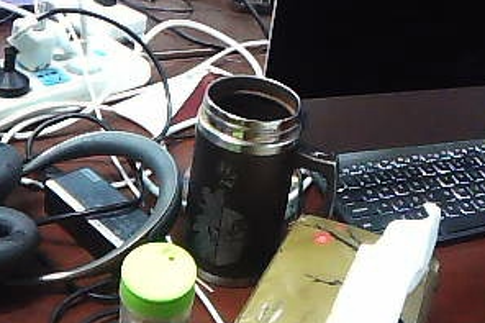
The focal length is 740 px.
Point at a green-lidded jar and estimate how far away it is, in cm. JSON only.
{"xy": [158, 277], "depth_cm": 49.5}
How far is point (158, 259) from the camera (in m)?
0.507
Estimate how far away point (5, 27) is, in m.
0.922
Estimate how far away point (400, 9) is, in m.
0.626
